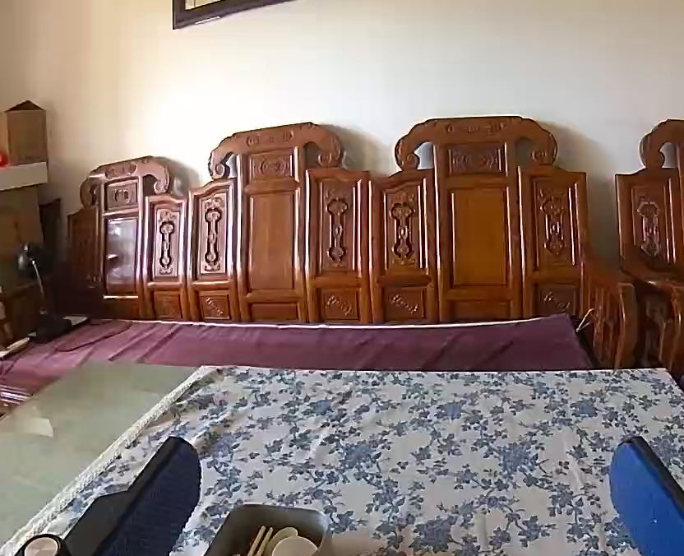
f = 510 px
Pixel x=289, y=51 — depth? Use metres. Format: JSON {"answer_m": 1.689}
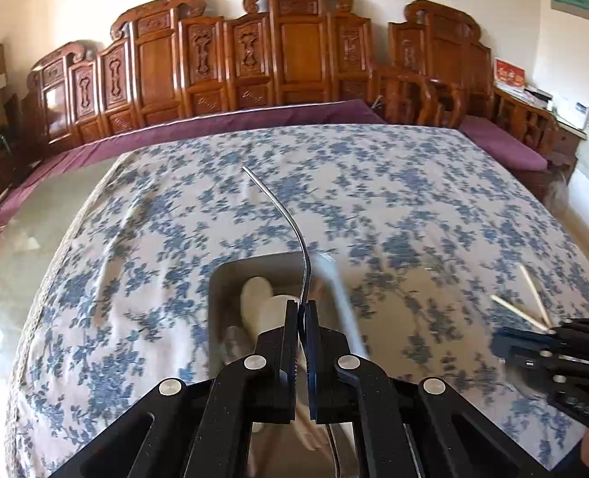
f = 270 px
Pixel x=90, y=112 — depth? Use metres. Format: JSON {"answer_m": 1.048}
